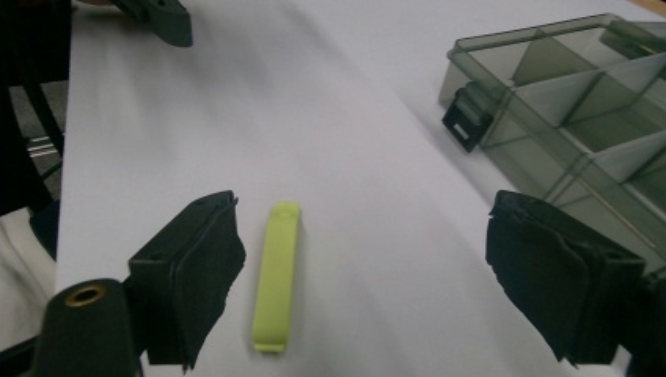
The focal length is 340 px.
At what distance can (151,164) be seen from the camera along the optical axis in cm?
18.2

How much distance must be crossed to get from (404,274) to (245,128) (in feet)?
0.405

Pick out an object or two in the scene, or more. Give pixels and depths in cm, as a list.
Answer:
- box [580,95]: 19.5 cm

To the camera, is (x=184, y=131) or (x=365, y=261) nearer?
(x=365, y=261)

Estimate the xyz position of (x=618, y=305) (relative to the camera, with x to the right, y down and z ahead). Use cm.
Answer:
(5.2, 2.1, 6.2)

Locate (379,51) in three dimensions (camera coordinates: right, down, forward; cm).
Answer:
(3.7, -10.8, 26.4)

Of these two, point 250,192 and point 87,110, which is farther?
point 87,110

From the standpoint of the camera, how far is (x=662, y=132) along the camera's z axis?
15.1 centimetres

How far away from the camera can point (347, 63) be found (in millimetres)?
251

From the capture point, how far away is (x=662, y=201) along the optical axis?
175 millimetres

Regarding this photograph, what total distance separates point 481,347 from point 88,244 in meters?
0.173

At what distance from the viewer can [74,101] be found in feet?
0.689

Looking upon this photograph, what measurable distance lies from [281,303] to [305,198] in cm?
5.8

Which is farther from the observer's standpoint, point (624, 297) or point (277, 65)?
point (277, 65)

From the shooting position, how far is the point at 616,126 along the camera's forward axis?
0.605 ft

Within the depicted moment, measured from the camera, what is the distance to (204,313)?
7.3 cm

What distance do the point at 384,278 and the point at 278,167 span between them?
0.081 metres

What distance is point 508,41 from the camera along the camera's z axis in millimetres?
210
